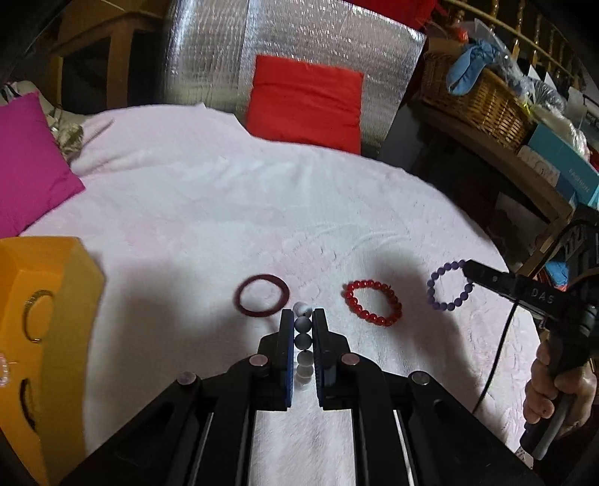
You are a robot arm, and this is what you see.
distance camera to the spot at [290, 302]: 22 cm
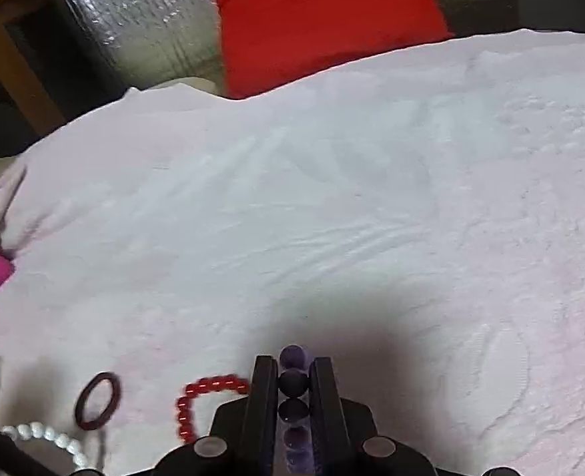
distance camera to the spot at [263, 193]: 36 cm
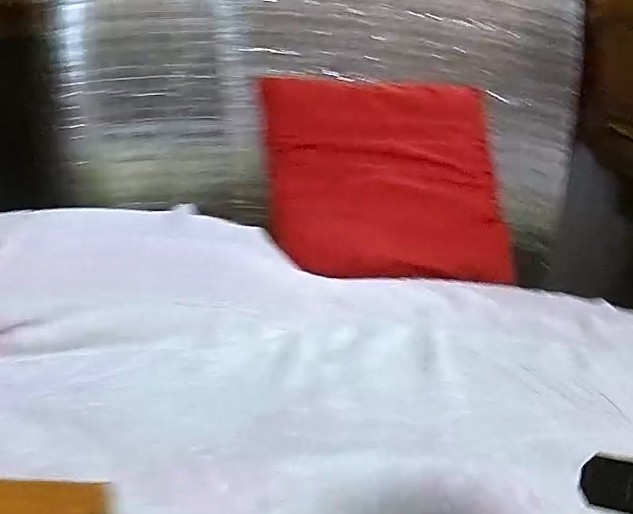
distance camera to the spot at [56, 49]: 91 cm
